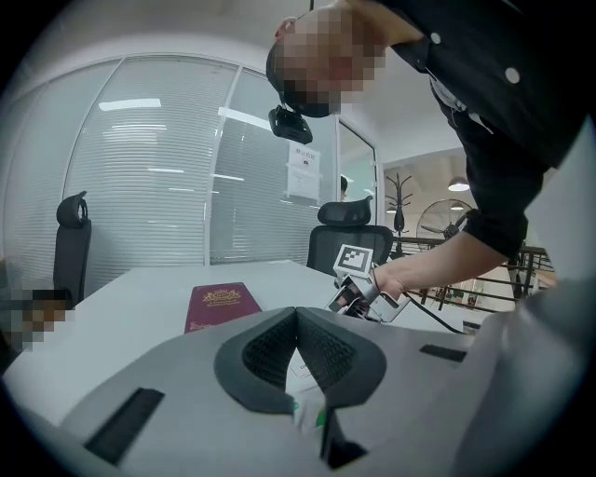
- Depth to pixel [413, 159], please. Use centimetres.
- It's roughly 156.5 centimetres from the lens.
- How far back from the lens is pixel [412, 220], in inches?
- 69.2 inches or so.
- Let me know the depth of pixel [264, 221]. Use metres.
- It's 0.938 metres away.
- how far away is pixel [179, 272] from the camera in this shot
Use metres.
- About 0.550 metres from the camera.
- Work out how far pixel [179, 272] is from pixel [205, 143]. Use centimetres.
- Straight line: 75.2 centimetres.
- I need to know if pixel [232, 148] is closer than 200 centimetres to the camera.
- Yes.
